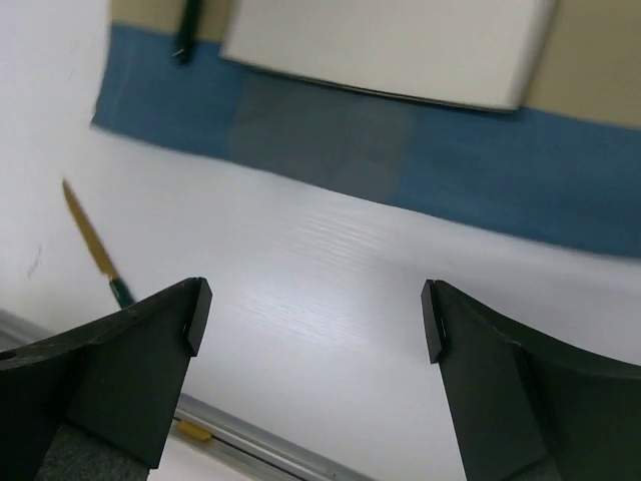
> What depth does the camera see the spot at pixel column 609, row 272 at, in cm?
About 25.6 cm
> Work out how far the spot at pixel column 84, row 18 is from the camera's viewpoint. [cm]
About 36.0 cm
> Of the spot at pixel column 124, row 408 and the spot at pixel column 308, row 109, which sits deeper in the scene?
The spot at pixel column 308, row 109
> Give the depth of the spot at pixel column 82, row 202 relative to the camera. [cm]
About 38.8 cm
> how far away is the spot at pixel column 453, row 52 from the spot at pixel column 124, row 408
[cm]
About 26.4 cm
